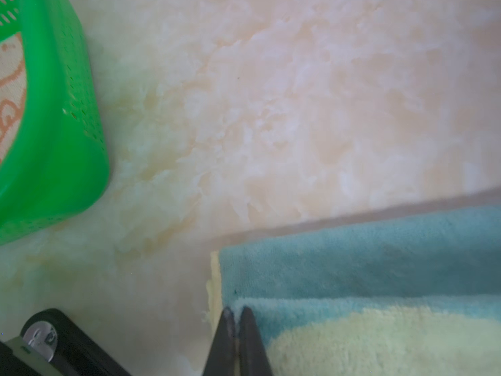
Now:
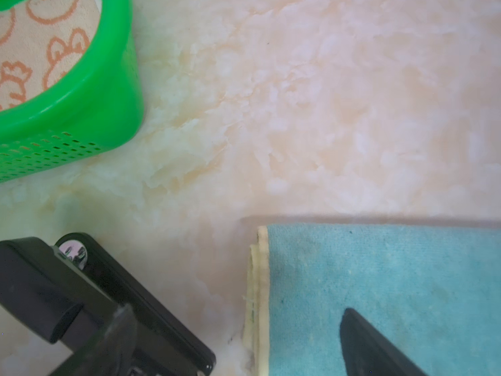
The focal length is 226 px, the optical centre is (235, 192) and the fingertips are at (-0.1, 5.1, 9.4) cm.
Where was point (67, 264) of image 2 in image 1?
[29, 361]
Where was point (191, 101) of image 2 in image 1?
[160, 150]
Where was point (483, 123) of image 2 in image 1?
[478, 150]
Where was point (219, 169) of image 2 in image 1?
[194, 225]
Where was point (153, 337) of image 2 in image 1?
out of view
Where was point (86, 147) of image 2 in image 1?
[46, 222]
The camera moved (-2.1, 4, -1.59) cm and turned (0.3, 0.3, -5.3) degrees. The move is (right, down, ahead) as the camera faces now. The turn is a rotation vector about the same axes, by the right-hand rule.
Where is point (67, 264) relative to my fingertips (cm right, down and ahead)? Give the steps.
Match in image 1: (29, 361)
Lens distortion: small
Corrected for the turn = (29, 361) rotated by (-0.3, -0.3, 5.3) degrees = (11, 344)
Shift in y = 344 - 264 = 80 px
Pixels from centre = 344 - 192 = 152 px
Depth = (focal length * move down - pixels from centre * move ahead) / shift = (226 * 4 - 152 * (-1.59)) / 80 = (904 - (-241.68)) / 80 = 1145.68 / 80 = 14.3 cm
Right of the camera ~ -10.6 cm
Down from the camera ~ 4.3 cm
Offset = (right, down, depth) - fingertips = (-10.6, 4.3, 14.3) - (-0.1, 5.1, 9.4) = (-10.5, -0.8, 4.9) cm
Between the fingers? no
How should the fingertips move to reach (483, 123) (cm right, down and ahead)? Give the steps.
Match in image 1: (478, 150)
Lens distortion: small
Corrected for the turn = (478, 150) rotated by (-0.3, -0.3, 5.3) degrees = (478, 174)
Shift in y = 174 - 123 = 51 px
Pixels from centre = 174 - 192 = -18 px
Depth = (focal length * move down - pixels from centre * move ahead) / shift = (226 * 4 - (-18) * (-1.59)) / 51 = (904 - 28.62) / 51 = 875.38 / 51 = 17.2 cm
Right of the camera ~ 19.0 cm
Down from the camera ~ -4.9 cm
Offset = (right, down, depth) - fingertips = (19.0, -4.9, 17.2) - (-0.1, 5.1, 9.4) = (19.1, -10.0, 7.8) cm
Between the fingers? no
